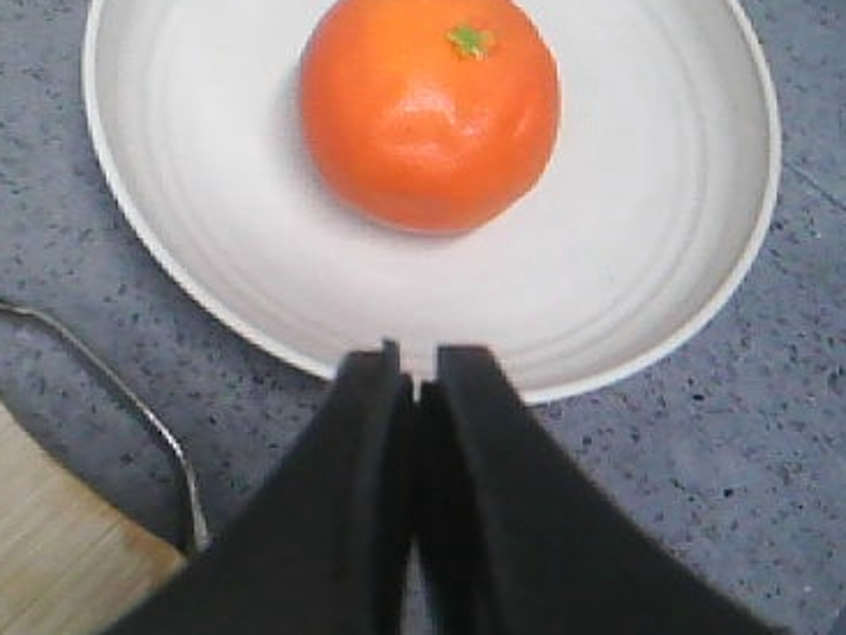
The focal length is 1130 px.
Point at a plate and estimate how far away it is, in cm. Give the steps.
Pixel: (611, 262)
Opposite edges: (85, 58), (777, 142)
Size in pixels = √((777 − 85)² + (142 − 58)²) = 697 px
Actual size ≈ 19.7 cm
Distance = focal length × actual size / size in pixels = 1130 × 19.7 / 697 = 31.9 cm
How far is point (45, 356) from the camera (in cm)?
28.6
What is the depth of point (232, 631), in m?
0.068
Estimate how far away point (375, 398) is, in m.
0.108
